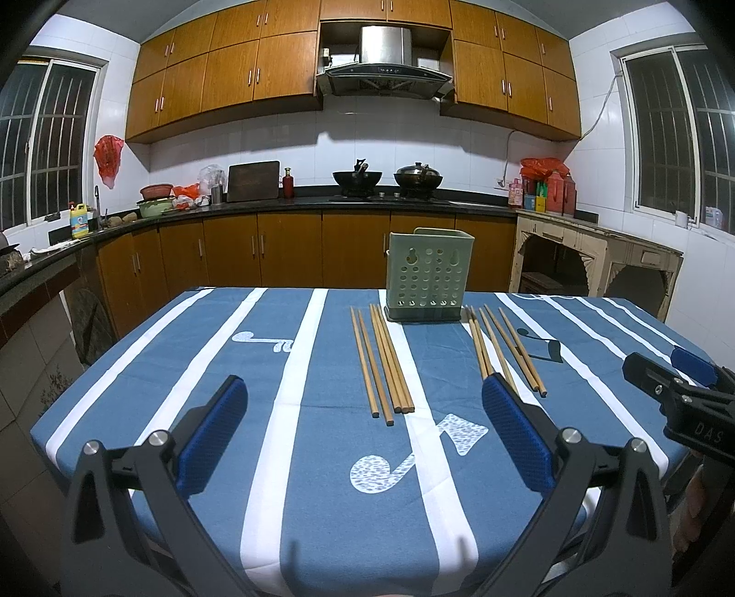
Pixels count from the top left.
> Give me the depth of the pale green perforated utensil holder seen at column 428, row 274. Give it in feet. Number only.
1.4
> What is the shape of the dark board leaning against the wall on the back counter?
The dark board is rectangular.
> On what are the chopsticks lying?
On the blue and white tablecloth
> So which is further, the spot at pixel column 364, row 300 or the spot at pixel column 494, row 286?
spot at pixel column 494, row 286
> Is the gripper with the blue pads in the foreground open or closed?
It is open
> What is the depth value of the kitchen counter seen at column 321, row 202? Give it in feet. Number only.
5.1
